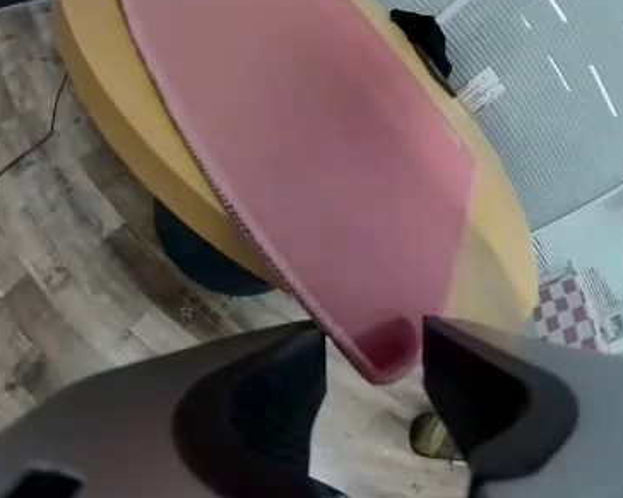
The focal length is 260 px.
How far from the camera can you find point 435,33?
1.818ft

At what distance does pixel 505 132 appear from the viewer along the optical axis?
2.546 feet

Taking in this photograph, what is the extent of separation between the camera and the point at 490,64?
63.8cm

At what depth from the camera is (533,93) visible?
0.622 metres

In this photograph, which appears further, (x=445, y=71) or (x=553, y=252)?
(x=553, y=252)

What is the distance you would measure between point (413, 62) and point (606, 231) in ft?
4.495

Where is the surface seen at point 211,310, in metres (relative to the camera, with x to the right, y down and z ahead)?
(-0.280, 0.174, 0.739)

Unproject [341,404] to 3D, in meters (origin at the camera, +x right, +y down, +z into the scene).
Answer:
(0.080, 0.526, 0.835)

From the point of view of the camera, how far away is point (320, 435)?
0.765m

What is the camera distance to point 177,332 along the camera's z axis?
66.8 centimetres

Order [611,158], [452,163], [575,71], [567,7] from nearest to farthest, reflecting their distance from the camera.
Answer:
[452,163], [567,7], [575,71], [611,158]

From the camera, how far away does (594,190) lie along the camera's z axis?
0.708 metres

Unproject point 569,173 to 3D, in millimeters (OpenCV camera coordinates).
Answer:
(1097, -284, 735)

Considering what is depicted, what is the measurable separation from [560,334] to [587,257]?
51.6cm

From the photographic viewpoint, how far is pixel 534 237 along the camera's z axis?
100.8cm

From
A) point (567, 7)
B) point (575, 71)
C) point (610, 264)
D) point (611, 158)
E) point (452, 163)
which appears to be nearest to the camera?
point (452, 163)

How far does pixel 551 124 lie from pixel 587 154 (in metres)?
0.235

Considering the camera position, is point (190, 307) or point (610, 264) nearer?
point (190, 307)

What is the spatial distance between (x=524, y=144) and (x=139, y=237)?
1.384 meters

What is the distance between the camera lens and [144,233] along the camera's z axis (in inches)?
26.84

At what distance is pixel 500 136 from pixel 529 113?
0.498ft

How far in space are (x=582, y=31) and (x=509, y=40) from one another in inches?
11.66

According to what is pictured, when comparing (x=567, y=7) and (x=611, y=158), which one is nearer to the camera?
(x=567, y=7)
